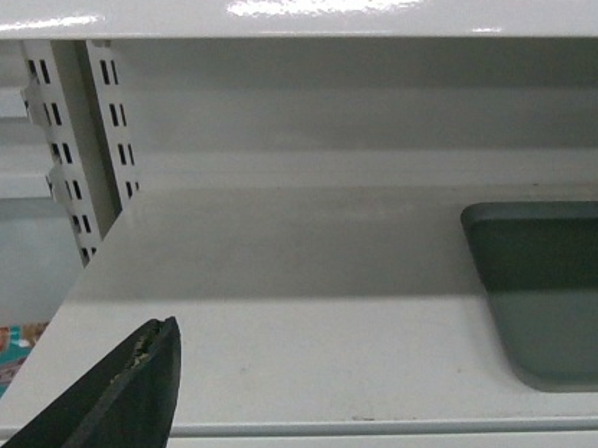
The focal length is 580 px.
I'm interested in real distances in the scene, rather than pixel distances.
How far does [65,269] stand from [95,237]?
0.200 feet

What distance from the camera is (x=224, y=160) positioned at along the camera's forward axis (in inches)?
26.76

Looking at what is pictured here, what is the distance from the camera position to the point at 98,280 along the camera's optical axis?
558mm

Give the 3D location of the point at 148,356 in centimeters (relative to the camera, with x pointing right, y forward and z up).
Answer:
(-2.2, 9.2, -2.0)

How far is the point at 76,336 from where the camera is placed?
49.3 cm

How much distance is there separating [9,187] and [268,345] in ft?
1.291

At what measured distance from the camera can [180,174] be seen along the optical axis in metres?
0.691

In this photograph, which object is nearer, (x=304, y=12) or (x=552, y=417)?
(x=304, y=12)

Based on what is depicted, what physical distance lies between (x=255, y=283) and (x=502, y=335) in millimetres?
221

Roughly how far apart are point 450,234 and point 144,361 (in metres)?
0.527

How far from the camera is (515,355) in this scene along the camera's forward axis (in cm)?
42.5

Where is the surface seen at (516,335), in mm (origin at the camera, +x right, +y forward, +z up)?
(173, 450, -89)

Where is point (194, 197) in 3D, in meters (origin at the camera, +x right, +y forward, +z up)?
(-0.117, 0.682, 0.031)

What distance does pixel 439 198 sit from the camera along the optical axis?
0.647m

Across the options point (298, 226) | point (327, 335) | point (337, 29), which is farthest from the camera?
point (298, 226)

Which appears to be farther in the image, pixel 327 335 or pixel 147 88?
pixel 147 88

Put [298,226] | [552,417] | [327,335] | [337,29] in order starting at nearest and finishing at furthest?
[337,29] < [552,417] < [327,335] < [298,226]

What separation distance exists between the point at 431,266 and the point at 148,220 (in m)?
0.305

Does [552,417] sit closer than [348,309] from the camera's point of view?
Yes

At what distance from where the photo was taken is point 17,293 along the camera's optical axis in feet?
2.543

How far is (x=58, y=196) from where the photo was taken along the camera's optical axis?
69.7 cm

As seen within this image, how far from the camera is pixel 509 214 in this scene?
60.5 centimetres

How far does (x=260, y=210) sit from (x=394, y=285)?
0.645ft
